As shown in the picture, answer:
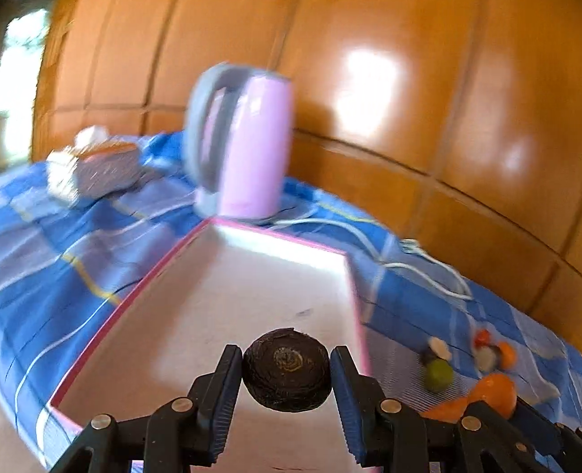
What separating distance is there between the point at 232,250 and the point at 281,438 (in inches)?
9.52

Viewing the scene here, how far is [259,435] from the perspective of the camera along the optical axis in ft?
0.459

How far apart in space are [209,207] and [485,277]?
1.910 ft

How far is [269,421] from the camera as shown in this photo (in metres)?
0.152

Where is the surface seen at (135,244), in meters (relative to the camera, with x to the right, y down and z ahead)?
(-0.193, 0.004, 0.307)

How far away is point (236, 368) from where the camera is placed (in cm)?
9.9

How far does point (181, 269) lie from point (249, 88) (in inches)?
10.13

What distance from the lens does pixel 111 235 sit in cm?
31.3

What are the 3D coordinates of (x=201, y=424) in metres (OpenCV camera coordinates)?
(-0.026, 0.052, 0.062)

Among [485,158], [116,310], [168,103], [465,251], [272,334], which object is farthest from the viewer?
[168,103]

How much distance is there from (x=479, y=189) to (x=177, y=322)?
574 millimetres

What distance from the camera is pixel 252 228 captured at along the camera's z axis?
0.365m

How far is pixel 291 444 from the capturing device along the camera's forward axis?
139 millimetres

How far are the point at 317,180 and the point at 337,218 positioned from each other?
97 millimetres

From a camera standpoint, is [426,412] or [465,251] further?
[465,251]

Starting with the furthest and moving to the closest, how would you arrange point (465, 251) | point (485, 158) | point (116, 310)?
point (465, 251)
point (485, 158)
point (116, 310)

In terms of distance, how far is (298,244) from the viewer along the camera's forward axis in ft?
1.157

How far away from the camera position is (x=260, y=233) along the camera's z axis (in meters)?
0.359

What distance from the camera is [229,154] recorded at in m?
0.372

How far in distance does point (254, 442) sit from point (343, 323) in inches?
6.23

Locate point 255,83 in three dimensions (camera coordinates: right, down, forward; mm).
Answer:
(-47, -216, 341)

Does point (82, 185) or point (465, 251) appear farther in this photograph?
point (465, 251)

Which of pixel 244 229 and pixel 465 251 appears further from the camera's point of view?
pixel 465 251
